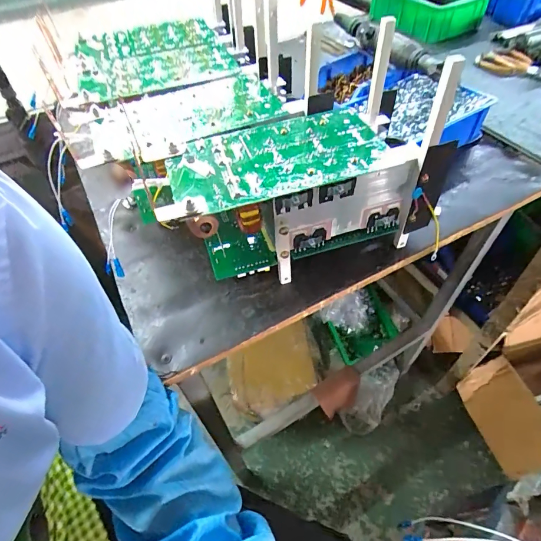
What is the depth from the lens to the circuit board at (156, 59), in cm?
55.4
